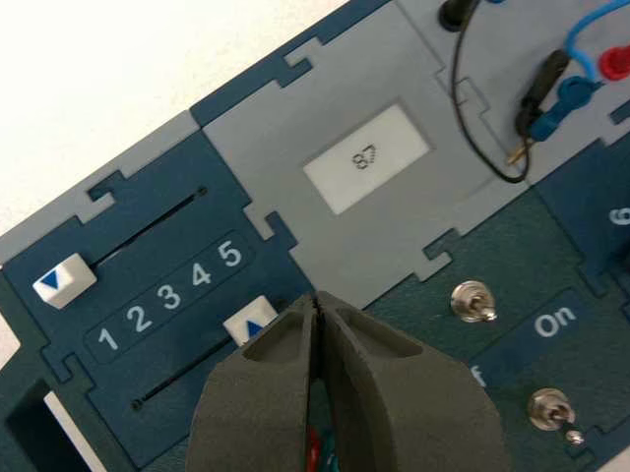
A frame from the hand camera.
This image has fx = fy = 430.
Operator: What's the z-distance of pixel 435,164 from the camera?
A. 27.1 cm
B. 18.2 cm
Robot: B
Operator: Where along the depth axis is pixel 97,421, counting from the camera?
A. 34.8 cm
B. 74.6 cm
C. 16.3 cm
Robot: C
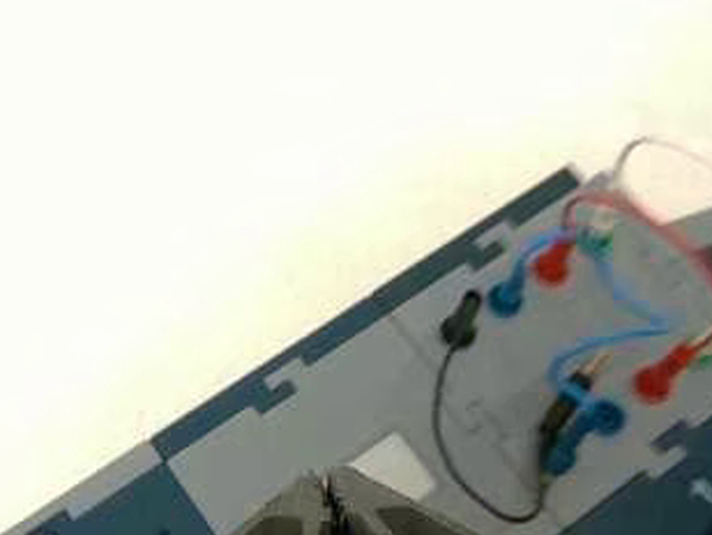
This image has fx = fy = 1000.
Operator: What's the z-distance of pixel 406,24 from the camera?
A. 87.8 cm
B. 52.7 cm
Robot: B
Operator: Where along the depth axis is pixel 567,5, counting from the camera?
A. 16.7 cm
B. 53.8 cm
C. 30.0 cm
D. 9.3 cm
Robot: B
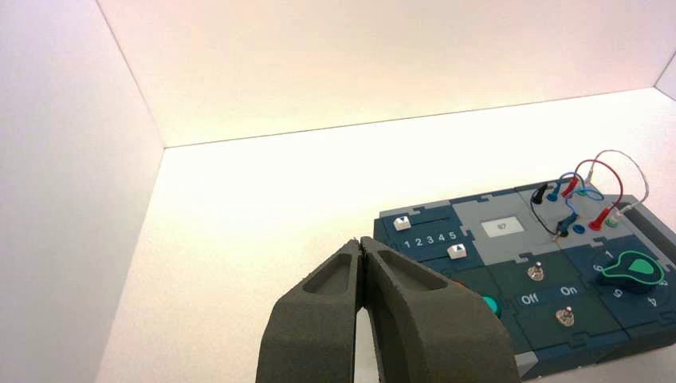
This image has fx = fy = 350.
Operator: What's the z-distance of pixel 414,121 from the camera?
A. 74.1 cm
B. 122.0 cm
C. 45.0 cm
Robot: A
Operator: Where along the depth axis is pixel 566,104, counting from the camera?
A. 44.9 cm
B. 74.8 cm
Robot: B
